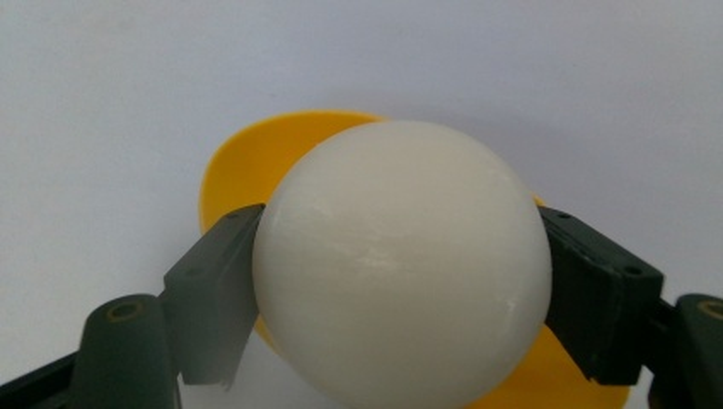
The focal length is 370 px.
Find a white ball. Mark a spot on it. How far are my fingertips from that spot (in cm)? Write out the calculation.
Where the fingertips would meet: at (390, 225), depth: about 11.2 cm
White ball: at (403, 268), depth: about 7.1 cm
Forward = object depth - fingertip depth = 7.1 - 11.2 = -4.1 cm
Right of the fingertips: about -0.1 cm
Down from the fingertips: about 0.6 cm
Total distance = sqrt(forward^2 + right^2 + down^2) = sqrt((-4.1)^2 + (-0.1)^2 + 0.6^2) = 4.1 cm
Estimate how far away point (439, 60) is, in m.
0.179
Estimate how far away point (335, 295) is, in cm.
7.2
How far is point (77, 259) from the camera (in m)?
0.176
